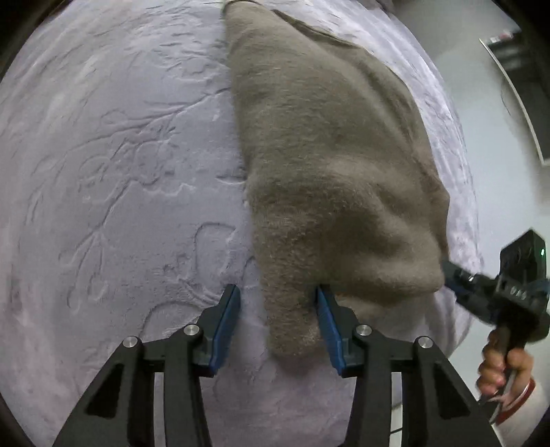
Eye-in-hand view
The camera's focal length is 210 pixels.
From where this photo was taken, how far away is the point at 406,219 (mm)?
About 153 mm from the camera.
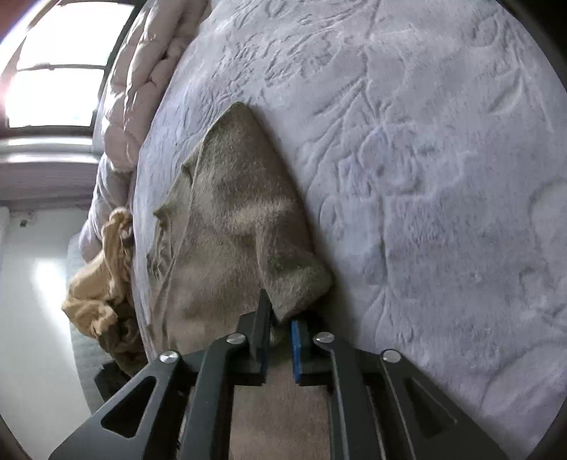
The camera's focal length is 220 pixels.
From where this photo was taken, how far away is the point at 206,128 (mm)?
About 197 mm from the camera.
